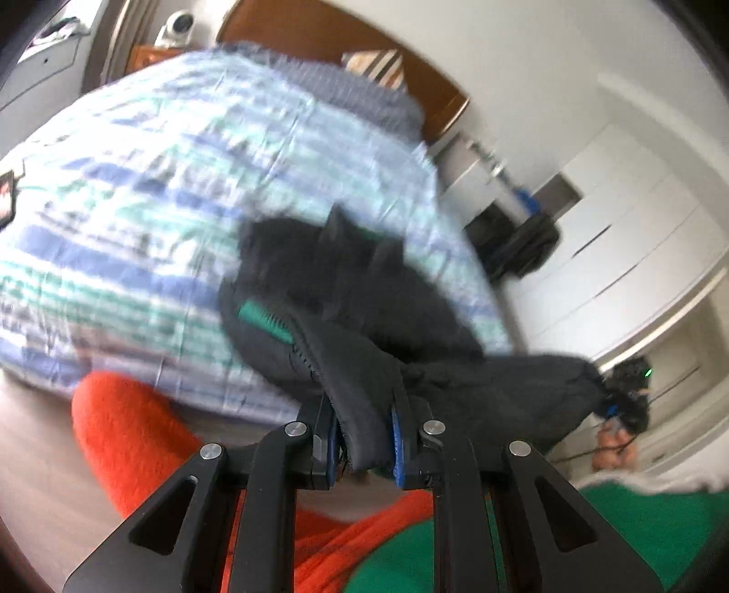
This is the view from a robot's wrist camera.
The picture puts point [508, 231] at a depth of 207 centimeters.
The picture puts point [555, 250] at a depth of 209 centimeters.
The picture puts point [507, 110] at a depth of 170 centimeters.
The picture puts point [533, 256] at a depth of 214 centimeters.
